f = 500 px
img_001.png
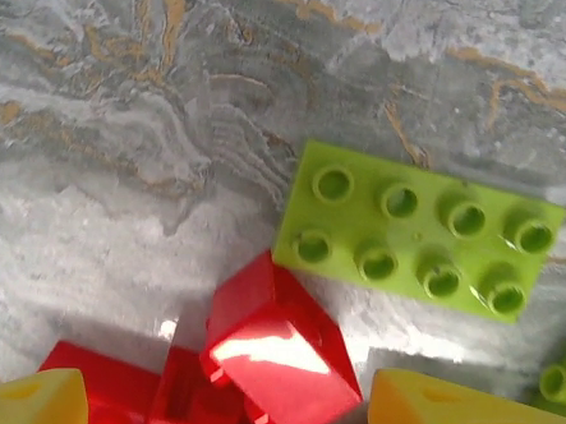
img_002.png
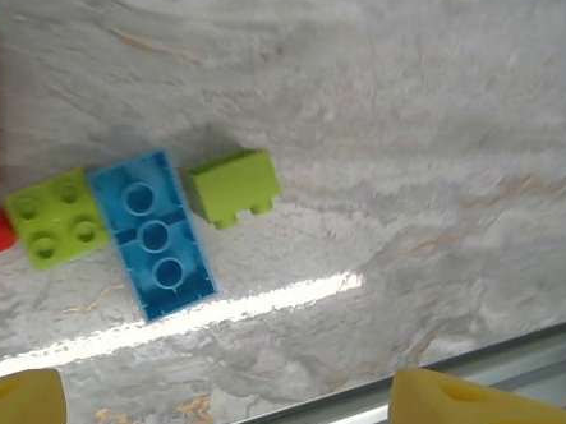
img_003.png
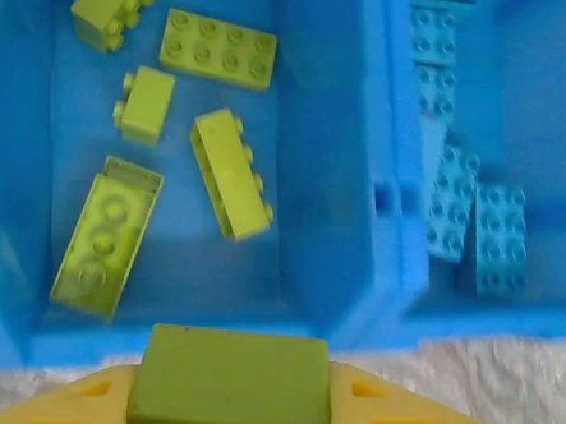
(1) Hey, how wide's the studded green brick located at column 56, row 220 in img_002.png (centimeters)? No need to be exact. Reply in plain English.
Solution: Width-wise, the studded green brick located at column 56, row 220 in img_002.png comes in at 3 centimetres.
